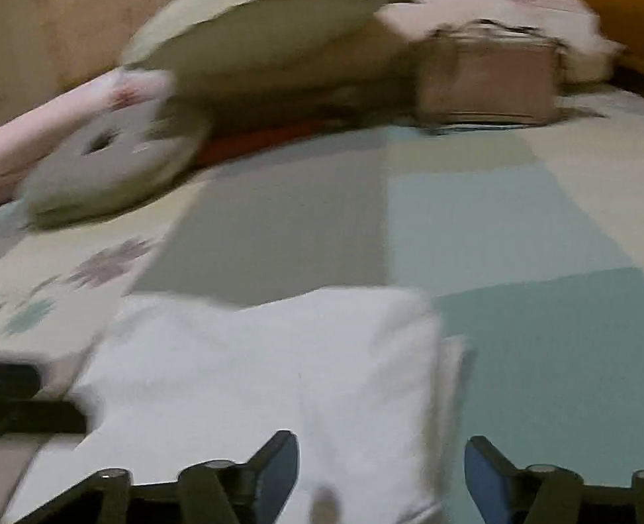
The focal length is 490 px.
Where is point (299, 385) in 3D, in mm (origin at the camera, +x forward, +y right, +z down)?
(232, -11, 59)

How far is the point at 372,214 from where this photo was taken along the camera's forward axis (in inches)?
17.66

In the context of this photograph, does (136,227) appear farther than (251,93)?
No

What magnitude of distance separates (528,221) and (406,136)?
1.023 feet

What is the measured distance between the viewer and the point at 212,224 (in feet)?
1.71

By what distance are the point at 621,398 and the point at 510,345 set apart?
0.232 ft

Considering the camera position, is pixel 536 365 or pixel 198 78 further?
pixel 198 78

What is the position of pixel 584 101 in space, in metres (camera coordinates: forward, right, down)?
(0.702, 0.419, -0.280)

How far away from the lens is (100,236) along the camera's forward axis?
0.60 meters

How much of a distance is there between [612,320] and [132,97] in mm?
878

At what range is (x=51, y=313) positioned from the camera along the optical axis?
0.45m

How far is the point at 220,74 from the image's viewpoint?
0.79m

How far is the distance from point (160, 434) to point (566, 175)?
0.43 metres

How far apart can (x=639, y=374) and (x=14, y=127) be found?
1215mm

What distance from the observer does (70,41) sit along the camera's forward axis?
2358mm

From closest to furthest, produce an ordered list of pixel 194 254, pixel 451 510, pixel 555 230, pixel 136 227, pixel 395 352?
pixel 451 510 < pixel 395 352 < pixel 555 230 < pixel 194 254 < pixel 136 227

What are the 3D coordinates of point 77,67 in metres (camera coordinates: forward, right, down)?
(2.434, -1.416, -1.143)

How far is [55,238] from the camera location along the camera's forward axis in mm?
656

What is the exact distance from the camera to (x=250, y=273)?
402mm

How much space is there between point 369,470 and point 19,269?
1.968 feet

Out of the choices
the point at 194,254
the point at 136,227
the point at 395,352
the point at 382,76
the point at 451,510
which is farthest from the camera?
the point at 382,76

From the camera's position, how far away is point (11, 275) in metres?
0.58

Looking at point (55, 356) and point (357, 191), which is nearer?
point (55, 356)
